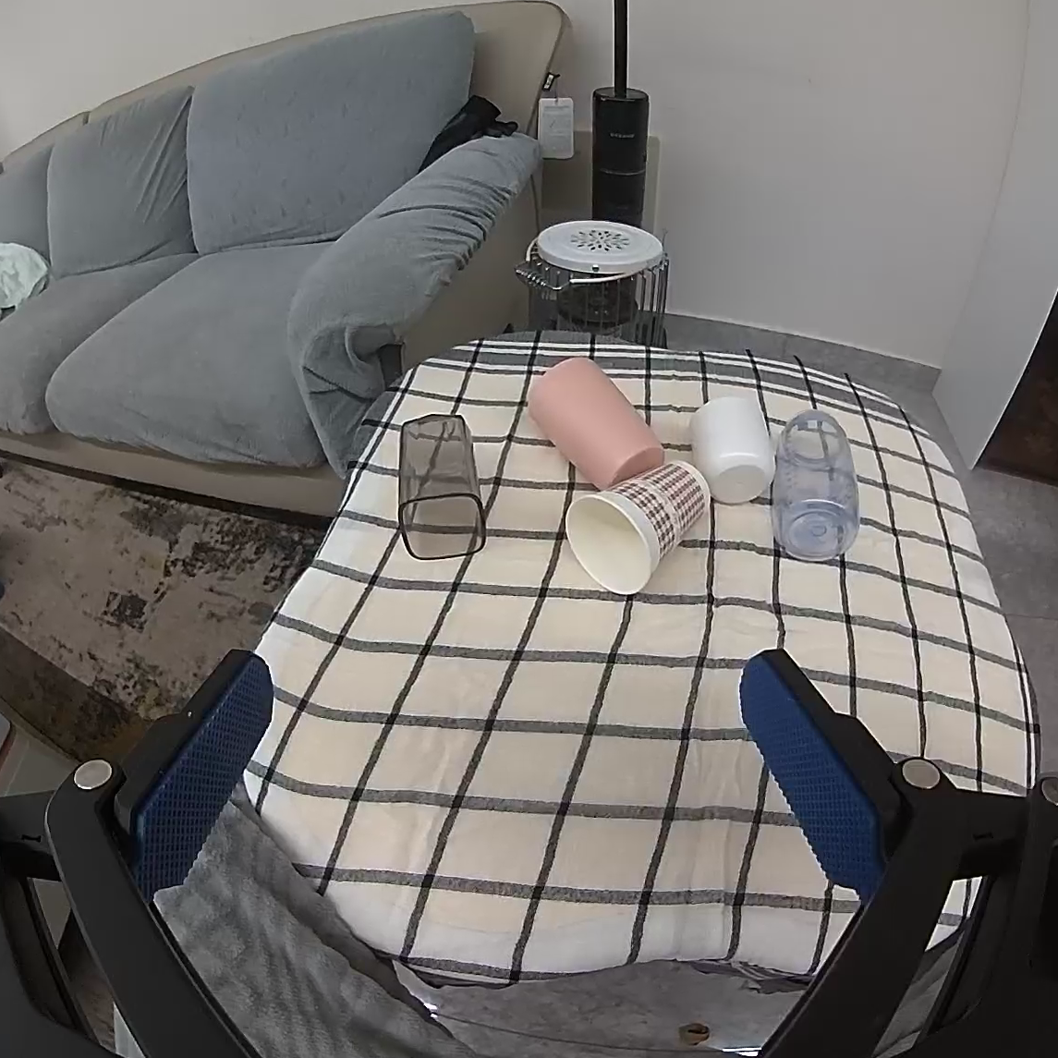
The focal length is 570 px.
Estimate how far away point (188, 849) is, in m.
0.066
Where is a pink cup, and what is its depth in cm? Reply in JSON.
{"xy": [577, 406], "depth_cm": 44.0}
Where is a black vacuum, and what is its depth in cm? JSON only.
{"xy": [617, 188], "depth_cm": 101.2}
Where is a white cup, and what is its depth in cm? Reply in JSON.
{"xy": [731, 435], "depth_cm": 41.4}
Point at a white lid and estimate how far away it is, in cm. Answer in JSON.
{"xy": [592, 248], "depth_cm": 72.7}
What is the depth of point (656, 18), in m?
0.897
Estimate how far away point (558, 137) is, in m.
1.030
